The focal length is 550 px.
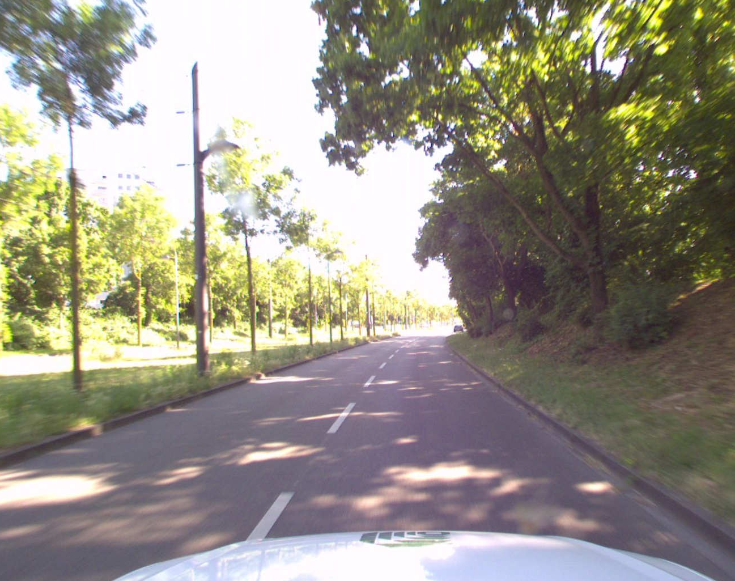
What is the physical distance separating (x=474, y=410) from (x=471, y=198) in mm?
7086

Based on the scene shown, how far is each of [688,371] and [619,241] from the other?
39.6 ft

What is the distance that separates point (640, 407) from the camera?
24.3 ft

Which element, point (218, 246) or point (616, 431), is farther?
point (218, 246)

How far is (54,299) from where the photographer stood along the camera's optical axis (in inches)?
1918

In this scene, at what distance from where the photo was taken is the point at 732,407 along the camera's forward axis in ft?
19.3

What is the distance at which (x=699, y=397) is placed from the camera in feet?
22.6

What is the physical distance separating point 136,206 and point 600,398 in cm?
2731

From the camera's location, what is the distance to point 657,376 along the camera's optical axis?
8.63m

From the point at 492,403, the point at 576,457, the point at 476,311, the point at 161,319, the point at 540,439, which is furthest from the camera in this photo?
the point at 161,319

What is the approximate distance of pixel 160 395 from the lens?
10647 millimetres

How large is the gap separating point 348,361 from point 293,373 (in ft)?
20.5

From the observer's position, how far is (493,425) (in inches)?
322

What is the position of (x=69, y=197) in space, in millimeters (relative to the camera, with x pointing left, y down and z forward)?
(5062, -1549, 9860)

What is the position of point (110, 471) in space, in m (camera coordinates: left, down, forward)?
(2.73, 1.93, 5.98)

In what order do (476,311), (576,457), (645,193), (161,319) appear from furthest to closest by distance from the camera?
1. (161,319)
2. (476,311)
3. (645,193)
4. (576,457)

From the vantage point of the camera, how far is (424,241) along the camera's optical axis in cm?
3294

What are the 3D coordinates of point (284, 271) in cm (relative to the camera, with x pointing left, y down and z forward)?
(901, -200, 6245)

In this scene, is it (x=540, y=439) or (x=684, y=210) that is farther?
(x=684, y=210)

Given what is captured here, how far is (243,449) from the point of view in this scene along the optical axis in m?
6.90

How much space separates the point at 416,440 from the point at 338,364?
1496cm

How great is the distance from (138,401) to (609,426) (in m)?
7.81

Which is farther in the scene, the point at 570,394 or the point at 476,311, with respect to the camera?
the point at 476,311
